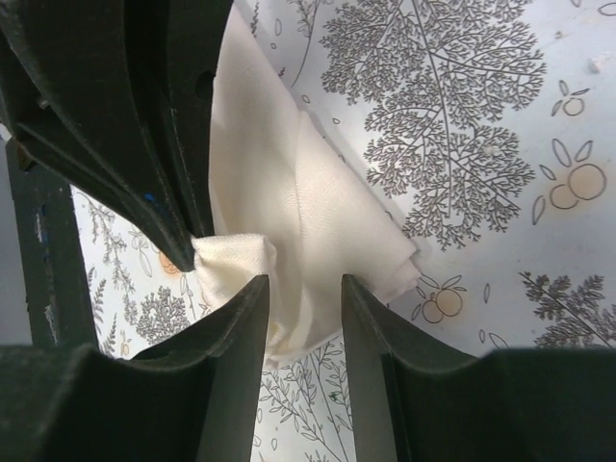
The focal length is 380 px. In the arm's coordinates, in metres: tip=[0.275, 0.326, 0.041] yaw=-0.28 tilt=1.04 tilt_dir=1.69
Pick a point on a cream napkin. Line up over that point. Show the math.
Cream napkin: at (298, 220)
Spot straight below the gripper: (325, 281)
Offset right in the image ≈ -0.013 m
Offset up in the image ≈ 0.026 m
Image right, in the arm's axes = (cos(yaw), sin(yaw)) = (cos(-0.28), sin(-0.28)) = (0.961, -0.276)
Image up, in the arm's axes = (-sin(yaw), cos(yaw)) = (0.276, 0.961)
Move = offset right × image right + offset up × image up = -0.013 × (0.961, -0.276) + 0.026 × (0.276, 0.961) = (-0.005, 0.029) m
Target = tip + move = (0.275, 0.326) + (-0.005, 0.029) = (0.270, 0.355) m
Distance to move = √((-0.005)² + 0.029²) = 0.029 m
Lined up before moving (within 0.02 m)? 0.029 ≥ 0.02, so no
